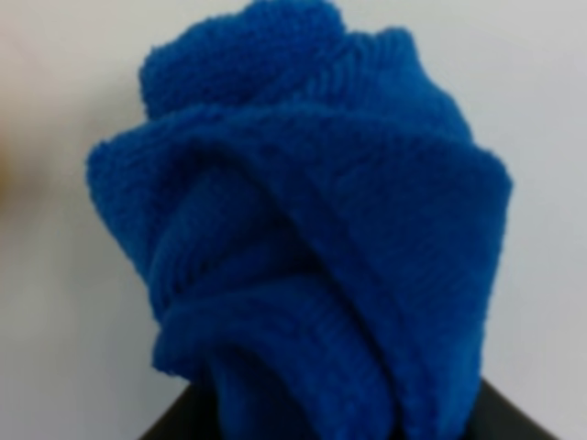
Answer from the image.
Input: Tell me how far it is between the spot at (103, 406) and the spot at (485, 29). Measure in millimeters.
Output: 153 mm
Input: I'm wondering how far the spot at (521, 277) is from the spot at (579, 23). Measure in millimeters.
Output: 78 mm
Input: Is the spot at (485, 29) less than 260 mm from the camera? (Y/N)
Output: Y
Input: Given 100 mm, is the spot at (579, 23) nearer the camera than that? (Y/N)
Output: N
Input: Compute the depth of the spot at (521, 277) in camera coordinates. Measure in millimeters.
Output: 182 mm
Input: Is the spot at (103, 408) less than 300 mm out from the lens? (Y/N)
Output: Y
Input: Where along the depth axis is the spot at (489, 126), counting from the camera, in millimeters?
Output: 167 mm
